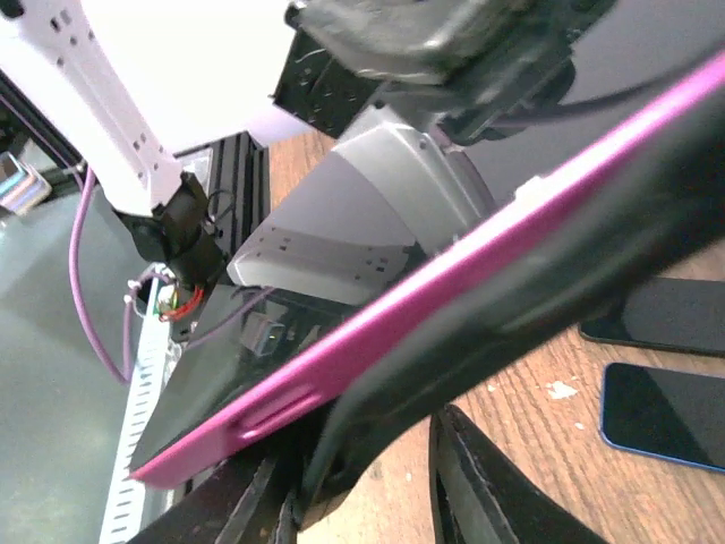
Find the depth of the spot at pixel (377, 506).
35.4 cm.

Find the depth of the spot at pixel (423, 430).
38.0 cm.

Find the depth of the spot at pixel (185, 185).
45.6 cm.

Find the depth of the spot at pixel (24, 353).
56.9 cm.

